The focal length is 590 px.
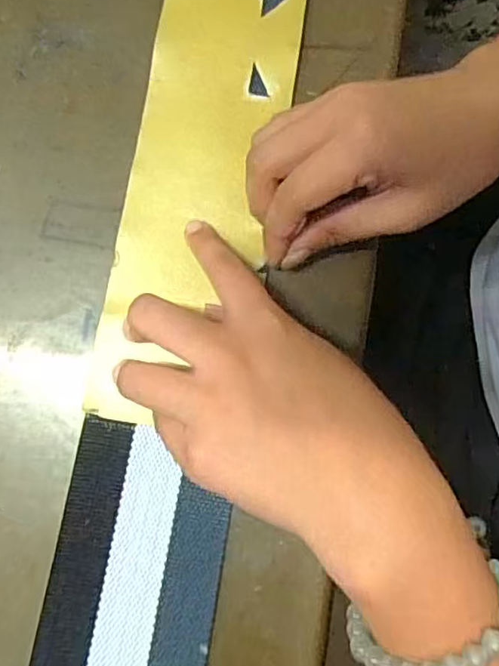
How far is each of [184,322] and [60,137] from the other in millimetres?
137

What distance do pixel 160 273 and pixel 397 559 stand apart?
16.2cm

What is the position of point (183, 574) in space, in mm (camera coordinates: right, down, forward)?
(-30, 106, 284)

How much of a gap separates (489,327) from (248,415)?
0.742 feet

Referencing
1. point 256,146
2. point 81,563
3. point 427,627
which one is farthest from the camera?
point 81,563

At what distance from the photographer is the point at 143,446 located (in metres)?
0.28

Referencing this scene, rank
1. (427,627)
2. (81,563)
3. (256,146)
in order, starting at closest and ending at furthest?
(427,627), (256,146), (81,563)

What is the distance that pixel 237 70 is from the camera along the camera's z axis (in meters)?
0.30

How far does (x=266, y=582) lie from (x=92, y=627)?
3.13 inches

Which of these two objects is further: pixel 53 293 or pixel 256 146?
pixel 53 293

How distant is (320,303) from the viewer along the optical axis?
294 millimetres

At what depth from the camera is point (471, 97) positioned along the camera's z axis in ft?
0.77

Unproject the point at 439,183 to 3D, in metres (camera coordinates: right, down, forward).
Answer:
(0.078, -0.063, 0.242)

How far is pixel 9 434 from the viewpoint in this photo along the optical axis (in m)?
0.28

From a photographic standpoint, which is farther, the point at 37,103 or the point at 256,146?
the point at 37,103

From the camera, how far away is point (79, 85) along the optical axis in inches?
11.80

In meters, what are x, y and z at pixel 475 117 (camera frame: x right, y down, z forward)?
(0.092, -0.088, 0.235)

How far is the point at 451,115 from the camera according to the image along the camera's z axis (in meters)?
0.23

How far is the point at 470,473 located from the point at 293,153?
0.897 ft

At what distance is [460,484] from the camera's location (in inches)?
16.48

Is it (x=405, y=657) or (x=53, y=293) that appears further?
(x=53, y=293)

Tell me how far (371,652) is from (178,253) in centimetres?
18.1

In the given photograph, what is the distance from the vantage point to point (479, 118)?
236 millimetres
